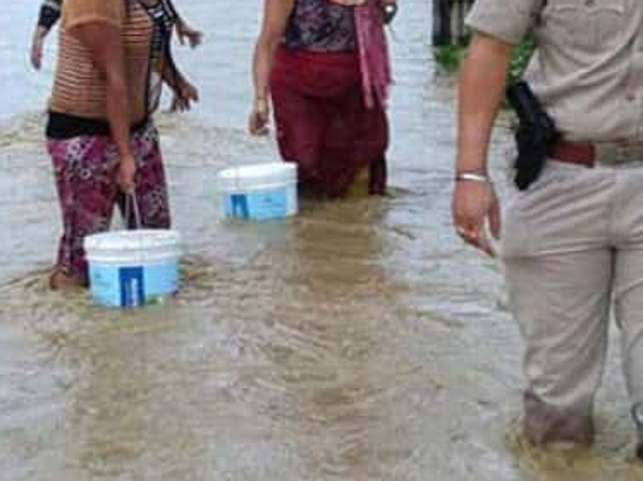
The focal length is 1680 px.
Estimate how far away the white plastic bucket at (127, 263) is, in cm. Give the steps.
Opposite edges: (85, 259), (181, 259)
Actual span ≈ 34.8 cm
Apparent span = 181 - 85 = 96 px
Distance = focal length · actual span / apparent span = 1680 · 34.8 / 96 = 609.0 cm
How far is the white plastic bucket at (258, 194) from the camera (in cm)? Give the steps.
Opposite edges: (219, 189), (297, 189)
Actual span ≈ 35.4 cm
Apparent span = 297 - 219 = 78 px
Distance = focal length · actual span / apparent span = 1680 · 35.4 / 78 = 762.5 cm
